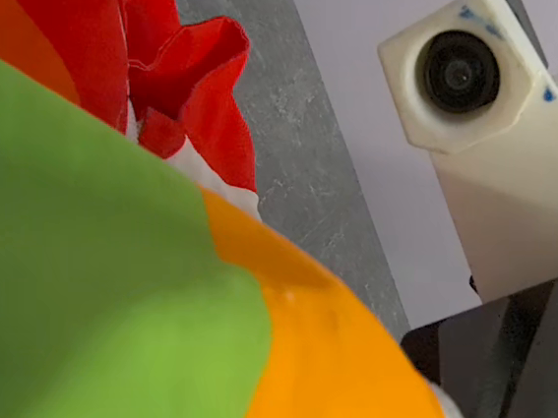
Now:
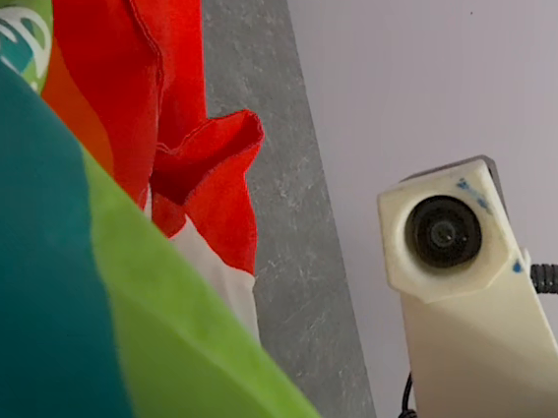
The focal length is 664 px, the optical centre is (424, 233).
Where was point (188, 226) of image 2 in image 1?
[186, 148]
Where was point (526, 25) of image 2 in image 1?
out of view
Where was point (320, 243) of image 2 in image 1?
[329, 157]
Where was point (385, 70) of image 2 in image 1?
out of view
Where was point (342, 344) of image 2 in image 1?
[365, 257]
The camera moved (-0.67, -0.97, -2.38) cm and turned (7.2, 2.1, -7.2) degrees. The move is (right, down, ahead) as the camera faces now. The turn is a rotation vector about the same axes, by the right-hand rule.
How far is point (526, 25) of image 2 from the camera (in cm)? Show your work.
In image 1: out of view, so can't triangulate
Depth by eye ≈ 70.9 cm
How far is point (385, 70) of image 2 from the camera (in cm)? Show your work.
In image 1: out of view, so can't triangulate
Depth by eye ≈ 72.7 cm
